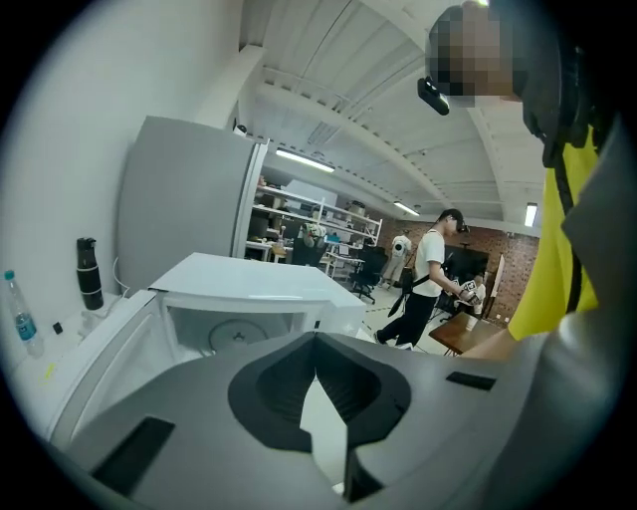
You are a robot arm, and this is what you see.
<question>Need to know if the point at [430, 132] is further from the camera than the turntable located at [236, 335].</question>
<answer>yes</answer>
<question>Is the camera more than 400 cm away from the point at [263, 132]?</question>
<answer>no</answer>
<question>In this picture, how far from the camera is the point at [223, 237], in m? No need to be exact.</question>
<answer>0.56</answer>
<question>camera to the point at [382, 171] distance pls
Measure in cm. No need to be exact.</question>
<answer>299</answer>
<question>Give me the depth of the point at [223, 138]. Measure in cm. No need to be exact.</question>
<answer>45</answer>
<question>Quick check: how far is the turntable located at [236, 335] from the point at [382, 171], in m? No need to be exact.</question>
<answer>3.78</answer>
